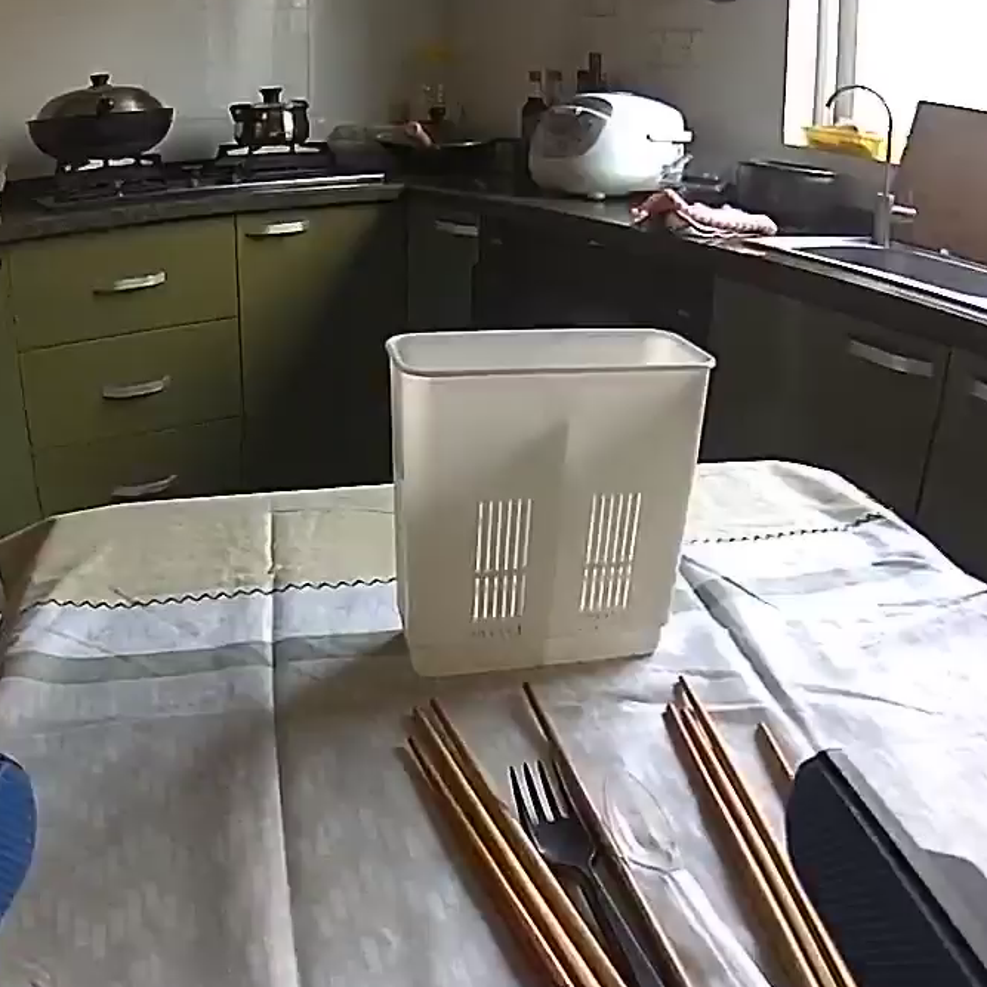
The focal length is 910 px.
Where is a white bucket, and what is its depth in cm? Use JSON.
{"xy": [543, 452], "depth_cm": 39.5}
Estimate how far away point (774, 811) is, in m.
0.350
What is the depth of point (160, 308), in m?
1.760
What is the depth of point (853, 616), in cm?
48.6
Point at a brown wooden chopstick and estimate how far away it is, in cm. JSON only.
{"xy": [608, 851], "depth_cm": 33.2}
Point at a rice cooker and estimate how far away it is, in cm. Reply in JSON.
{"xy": [592, 144], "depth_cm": 161.2}
